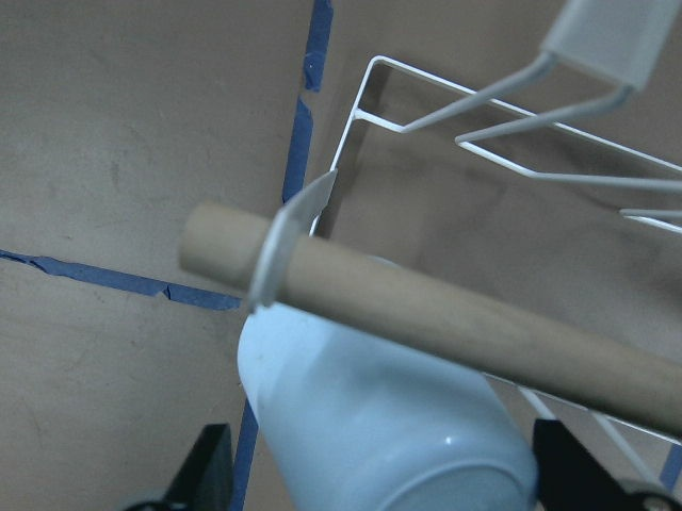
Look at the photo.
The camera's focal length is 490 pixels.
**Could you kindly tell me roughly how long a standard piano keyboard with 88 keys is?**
It's about 1.2 metres long.

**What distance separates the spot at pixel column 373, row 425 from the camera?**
The spot at pixel column 373, row 425 sits about 11.6 centimeters away.

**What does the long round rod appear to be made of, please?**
It looks like wood.

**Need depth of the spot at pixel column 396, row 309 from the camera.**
It's 8.2 centimeters away.

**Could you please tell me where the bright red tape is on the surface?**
The tape is actually blue.

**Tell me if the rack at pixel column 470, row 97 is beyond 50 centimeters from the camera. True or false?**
false

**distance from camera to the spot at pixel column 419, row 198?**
It's about 25.1 centimeters away.

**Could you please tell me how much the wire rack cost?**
I'm afraid the photo can't tell me what the rack cost.

